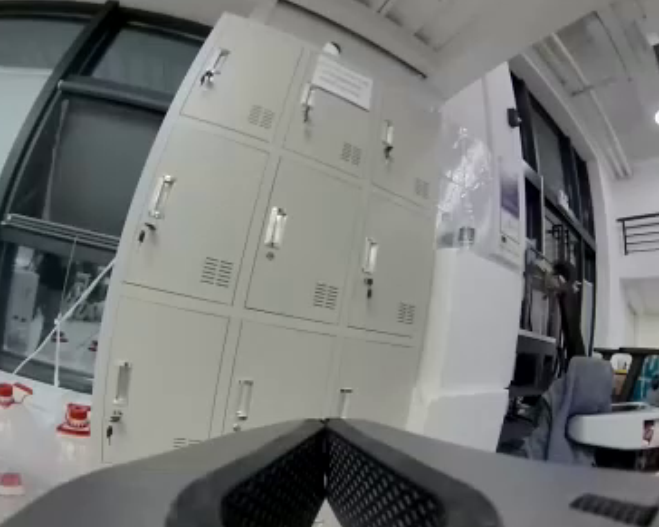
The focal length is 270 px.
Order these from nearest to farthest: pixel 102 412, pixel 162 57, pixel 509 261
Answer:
pixel 102 412 < pixel 162 57 < pixel 509 261

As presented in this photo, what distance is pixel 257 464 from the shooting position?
68 mm

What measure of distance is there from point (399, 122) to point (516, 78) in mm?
3496

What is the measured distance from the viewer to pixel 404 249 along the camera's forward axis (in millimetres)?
890

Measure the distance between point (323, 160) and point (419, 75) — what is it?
4.593 feet

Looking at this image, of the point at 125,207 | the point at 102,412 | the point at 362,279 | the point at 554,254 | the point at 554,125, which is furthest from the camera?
the point at 554,125

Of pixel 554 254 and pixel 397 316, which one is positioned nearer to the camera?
pixel 397 316

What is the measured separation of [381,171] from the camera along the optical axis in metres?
0.88

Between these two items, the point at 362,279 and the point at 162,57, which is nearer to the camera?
the point at 362,279

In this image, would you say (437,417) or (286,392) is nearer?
(286,392)

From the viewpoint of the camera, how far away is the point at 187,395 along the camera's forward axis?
22.69 inches

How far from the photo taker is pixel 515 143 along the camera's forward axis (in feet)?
6.77

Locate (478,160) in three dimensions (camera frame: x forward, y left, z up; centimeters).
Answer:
(120.8, -72.7, 51.0)

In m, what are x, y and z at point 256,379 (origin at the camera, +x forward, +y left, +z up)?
(0.652, 0.189, -0.298)

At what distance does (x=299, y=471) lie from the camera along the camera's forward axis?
0.269 feet

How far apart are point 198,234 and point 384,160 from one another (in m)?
0.63

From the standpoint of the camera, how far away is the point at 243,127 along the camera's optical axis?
0.69 metres

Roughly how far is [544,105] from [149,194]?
4.80m

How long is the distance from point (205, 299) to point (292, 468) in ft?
2.01

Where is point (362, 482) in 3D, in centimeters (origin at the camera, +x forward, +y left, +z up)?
(7.6, -1.2, -7.4)

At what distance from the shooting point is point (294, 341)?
70.5cm

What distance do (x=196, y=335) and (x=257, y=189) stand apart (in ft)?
1.33

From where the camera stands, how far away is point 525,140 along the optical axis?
2.73 m
